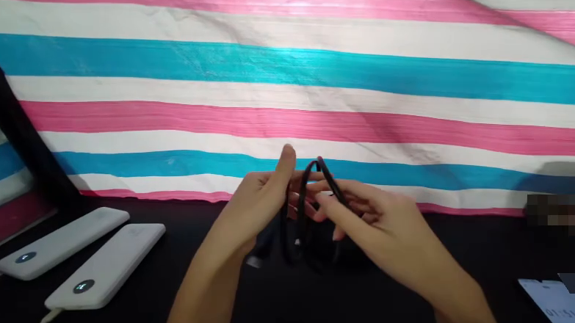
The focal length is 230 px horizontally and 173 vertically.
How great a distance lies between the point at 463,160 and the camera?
46.3 centimetres

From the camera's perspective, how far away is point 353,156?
18.61 inches

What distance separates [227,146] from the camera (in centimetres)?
52.2

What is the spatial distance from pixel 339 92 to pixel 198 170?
42.6 centimetres

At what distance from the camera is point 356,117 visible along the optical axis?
0.407 meters

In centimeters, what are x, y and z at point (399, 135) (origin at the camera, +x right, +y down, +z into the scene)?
(21.8, -6.4, 42.5)

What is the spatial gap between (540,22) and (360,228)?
1.727 feet

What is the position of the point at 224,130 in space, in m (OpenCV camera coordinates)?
(-0.126, -0.086, 0.492)

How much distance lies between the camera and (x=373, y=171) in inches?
20.29

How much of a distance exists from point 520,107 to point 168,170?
0.764 meters

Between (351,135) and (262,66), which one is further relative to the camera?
(351,135)

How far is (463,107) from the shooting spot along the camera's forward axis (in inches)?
14.02

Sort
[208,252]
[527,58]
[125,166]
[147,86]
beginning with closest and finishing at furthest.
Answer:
[208,252] < [527,58] < [147,86] < [125,166]

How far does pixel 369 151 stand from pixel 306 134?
13.7 centimetres

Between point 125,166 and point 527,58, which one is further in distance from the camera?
point 125,166

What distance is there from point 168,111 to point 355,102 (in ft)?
1.220

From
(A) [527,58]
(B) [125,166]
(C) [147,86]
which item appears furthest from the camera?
(B) [125,166]

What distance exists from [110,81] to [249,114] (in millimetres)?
266

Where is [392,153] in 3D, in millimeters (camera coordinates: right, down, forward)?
(217, -19, 461)

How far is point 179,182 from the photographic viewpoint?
2.148 ft

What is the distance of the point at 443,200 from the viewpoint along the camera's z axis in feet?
1.714

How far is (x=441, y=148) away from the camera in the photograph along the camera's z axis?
1.510ft

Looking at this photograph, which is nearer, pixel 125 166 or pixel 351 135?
pixel 351 135
